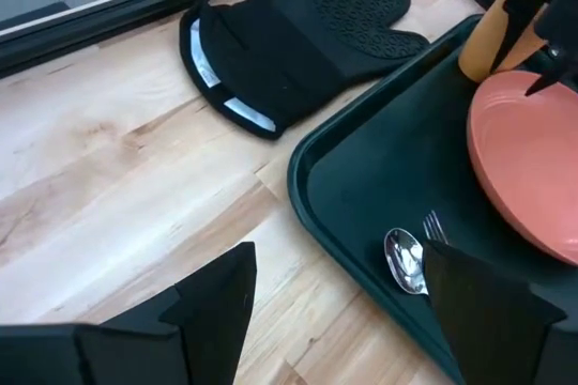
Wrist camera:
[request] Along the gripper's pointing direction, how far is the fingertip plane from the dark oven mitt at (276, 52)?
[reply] Around 275mm
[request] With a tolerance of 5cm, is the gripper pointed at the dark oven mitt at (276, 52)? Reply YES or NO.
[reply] NO
